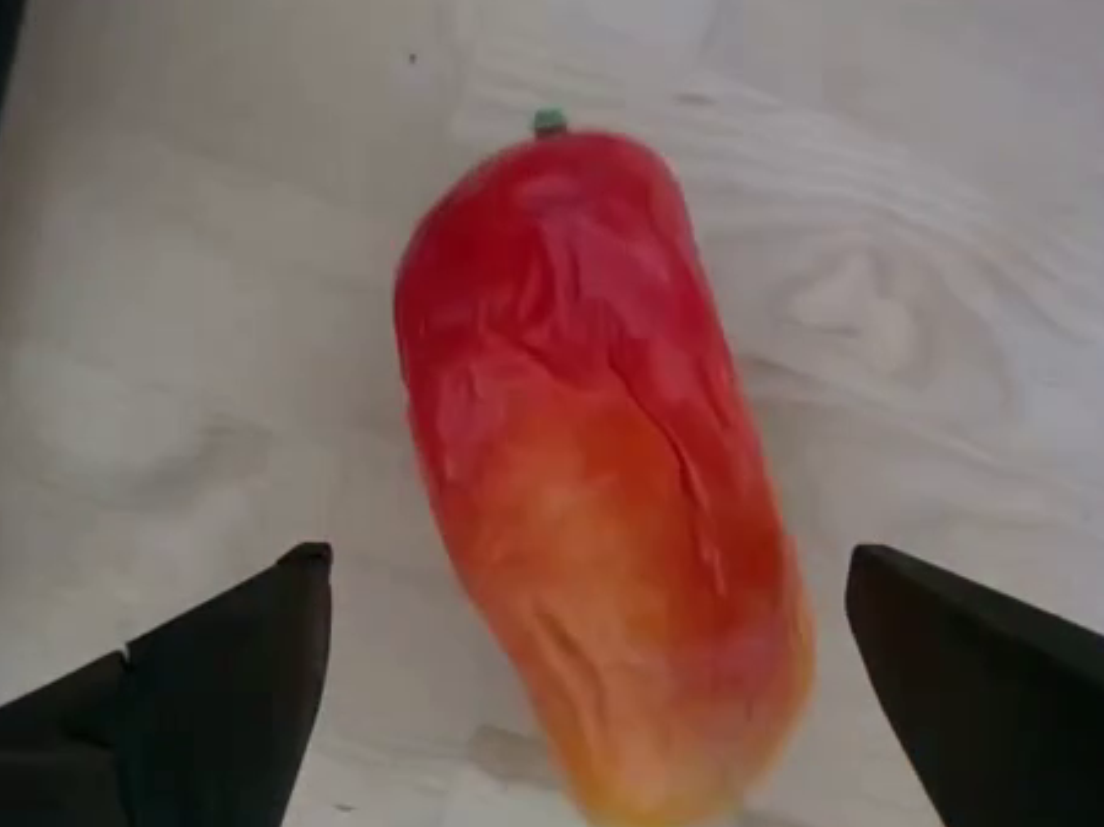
Quick check: width of the large red-yellow oblong fruit located at x=582, y=423?
51 millimeters.

Give me the longest visible dimension of the large red-yellow oblong fruit located at x=582, y=423.
113 millimeters.

